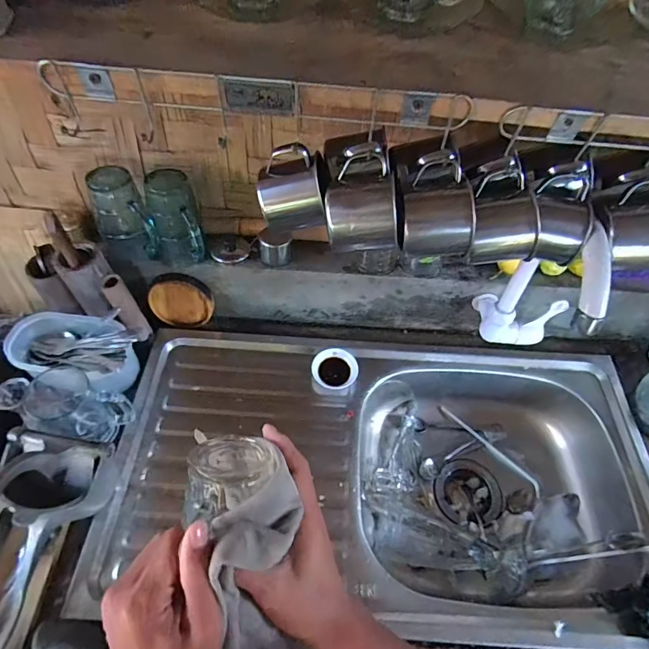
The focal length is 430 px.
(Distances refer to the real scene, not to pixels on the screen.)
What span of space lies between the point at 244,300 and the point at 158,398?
20.2 centimetres

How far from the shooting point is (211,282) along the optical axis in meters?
0.69

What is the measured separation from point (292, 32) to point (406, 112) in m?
0.14

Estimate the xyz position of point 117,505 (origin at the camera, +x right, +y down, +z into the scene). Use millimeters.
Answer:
(-270, 235, 564)

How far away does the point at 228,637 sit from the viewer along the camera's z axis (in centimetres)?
30.1

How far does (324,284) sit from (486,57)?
36.6 cm

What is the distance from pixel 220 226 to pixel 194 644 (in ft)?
1.81

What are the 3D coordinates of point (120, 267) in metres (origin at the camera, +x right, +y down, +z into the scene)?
(-0.309, -0.087, 0.656)

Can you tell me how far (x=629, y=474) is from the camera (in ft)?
2.03

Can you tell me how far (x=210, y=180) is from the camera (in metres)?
0.65

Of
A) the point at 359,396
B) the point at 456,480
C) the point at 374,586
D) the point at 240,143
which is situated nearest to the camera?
the point at 374,586

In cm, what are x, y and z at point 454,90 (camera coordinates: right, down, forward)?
(11.2, -20.1, 37.1)

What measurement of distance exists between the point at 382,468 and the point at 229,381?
10.91 inches

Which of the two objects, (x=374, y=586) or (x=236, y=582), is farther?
(x=374, y=586)

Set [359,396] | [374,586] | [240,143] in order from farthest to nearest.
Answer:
[359,396] > [240,143] > [374,586]

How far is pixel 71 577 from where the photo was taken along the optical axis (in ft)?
1.69

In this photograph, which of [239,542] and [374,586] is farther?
[374,586]

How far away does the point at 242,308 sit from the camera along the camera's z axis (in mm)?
729

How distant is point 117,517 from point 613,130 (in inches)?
27.13

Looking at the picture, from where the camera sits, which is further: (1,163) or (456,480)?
(456,480)

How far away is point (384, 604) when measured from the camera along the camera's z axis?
1.666ft

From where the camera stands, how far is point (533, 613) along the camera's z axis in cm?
50.2

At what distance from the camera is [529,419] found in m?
0.74
